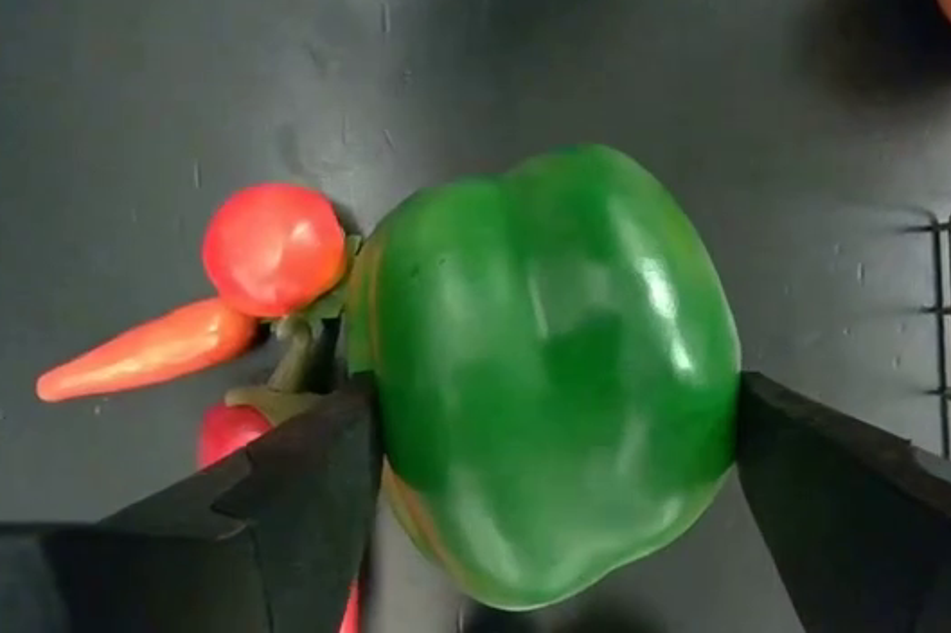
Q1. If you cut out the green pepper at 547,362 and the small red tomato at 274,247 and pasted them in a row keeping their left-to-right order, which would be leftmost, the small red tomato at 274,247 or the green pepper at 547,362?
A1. the small red tomato

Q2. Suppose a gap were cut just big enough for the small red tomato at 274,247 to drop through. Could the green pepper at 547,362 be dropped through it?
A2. no

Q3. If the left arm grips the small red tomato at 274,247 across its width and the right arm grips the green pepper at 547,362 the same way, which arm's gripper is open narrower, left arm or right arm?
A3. left arm

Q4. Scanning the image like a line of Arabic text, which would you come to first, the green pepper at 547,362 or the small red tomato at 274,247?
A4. the green pepper

